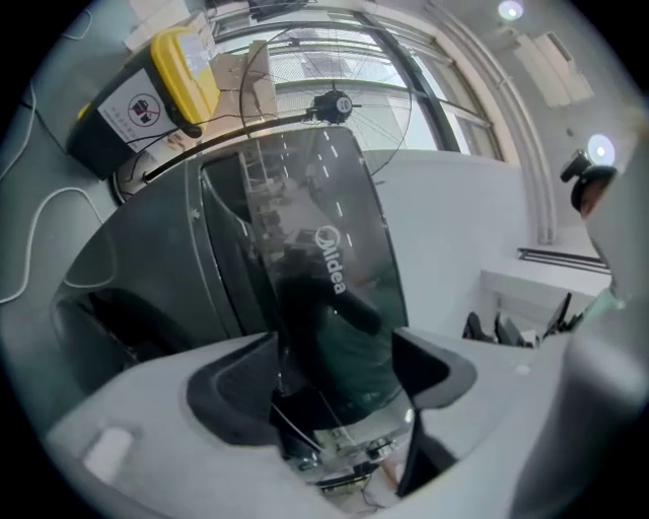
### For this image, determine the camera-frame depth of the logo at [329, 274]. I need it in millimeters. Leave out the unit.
100

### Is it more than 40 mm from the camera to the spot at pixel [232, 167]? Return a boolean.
true

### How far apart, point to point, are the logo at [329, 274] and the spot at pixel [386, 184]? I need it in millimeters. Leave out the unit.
978

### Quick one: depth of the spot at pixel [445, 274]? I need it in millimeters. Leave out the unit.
1050

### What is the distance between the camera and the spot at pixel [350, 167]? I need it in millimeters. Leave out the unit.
105

